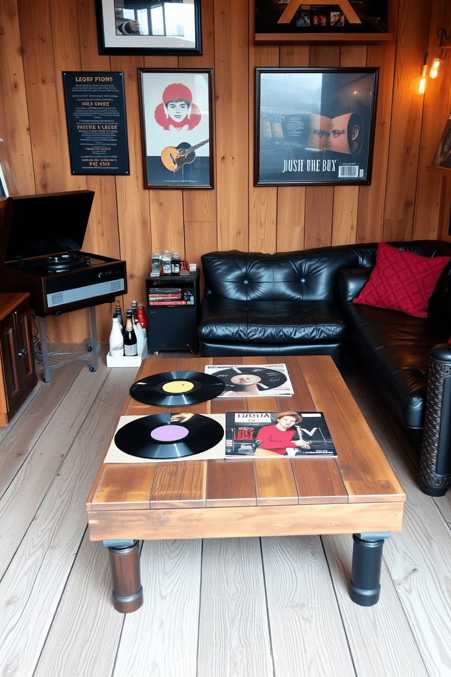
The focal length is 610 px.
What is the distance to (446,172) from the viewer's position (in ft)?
11.2

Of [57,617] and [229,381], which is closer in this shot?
[57,617]

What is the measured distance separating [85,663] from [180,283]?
2441mm

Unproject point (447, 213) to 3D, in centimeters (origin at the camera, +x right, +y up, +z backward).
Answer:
(148, 83, -401)

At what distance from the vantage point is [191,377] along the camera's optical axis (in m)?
2.57

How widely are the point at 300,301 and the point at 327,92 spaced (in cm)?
136

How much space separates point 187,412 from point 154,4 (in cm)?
267

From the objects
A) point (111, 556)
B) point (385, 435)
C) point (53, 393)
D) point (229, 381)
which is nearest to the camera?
point (111, 556)

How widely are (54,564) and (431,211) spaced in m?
3.24

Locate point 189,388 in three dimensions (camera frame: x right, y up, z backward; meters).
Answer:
(-0.14, -0.20, -2.45)

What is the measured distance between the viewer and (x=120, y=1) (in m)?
3.63

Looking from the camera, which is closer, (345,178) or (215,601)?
(215,601)

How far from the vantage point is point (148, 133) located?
3.93 metres

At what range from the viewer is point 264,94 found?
12.6 ft

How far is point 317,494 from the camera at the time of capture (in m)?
1.81

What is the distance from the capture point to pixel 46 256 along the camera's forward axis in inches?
150

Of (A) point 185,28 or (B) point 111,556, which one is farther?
(A) point 185,28

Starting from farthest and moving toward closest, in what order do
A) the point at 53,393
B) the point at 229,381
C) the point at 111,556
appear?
the point at 53,393
the point at 229,381
the point at 111,556

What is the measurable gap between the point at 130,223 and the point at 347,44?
1.82 metres

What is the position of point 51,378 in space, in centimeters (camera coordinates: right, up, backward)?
(-107, -25, -384)

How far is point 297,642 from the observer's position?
1883 millimetres

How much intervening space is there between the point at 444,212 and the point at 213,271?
161 centimetres

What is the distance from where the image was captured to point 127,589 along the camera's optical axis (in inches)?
77.8
